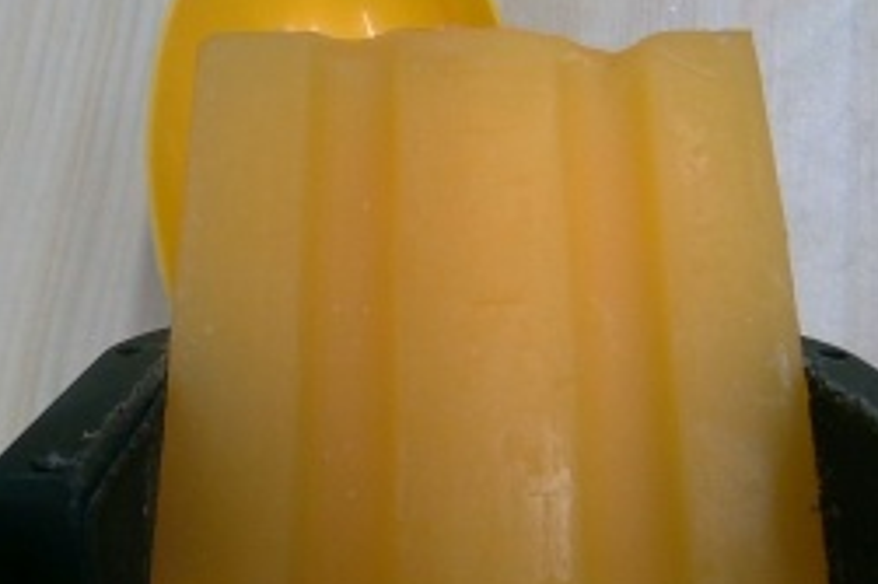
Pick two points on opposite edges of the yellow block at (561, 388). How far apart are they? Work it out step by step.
Real size ≈ 6.6 cm
Edges: (173, 388), (802, 388)
Apparent size = 802 − 173 = 629 px
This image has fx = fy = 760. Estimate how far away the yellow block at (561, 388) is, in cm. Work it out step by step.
Depth = focal length × real size / apparent size = 760 × 6.6 / 629 = 8.0 cm
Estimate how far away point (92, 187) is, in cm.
21.8
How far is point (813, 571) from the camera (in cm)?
7.5
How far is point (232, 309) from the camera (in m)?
0.08
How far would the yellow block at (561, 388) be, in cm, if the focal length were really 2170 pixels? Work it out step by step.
Depth = focal length × real size / apparent size = 2170 × 6.6 / 629 = 22.8 cm
